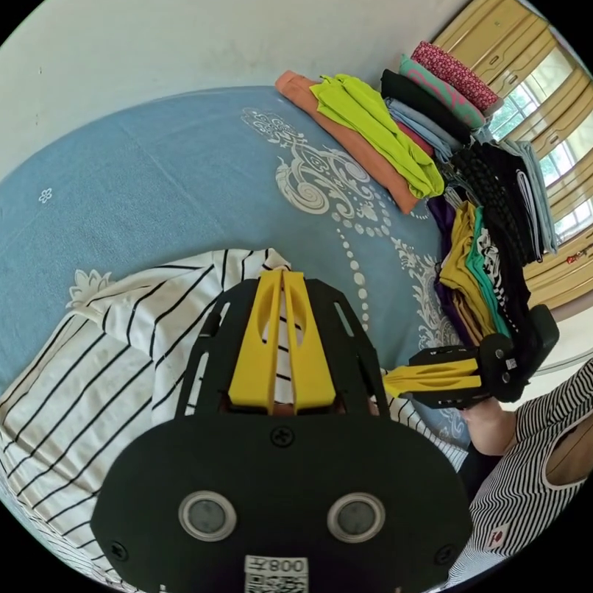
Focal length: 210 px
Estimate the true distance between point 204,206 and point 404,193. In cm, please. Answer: Taking depth into account, point 204,206 and point 404,193 are 38.7 cm apart.
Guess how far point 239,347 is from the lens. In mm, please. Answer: Point 239,347 lies at roughly 78 mm from the camera.
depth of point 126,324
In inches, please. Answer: Point 126,324 appears at a camera distance of 5.6 in.
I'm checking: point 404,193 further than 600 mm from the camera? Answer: Nope.
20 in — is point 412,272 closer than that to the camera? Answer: Yep.
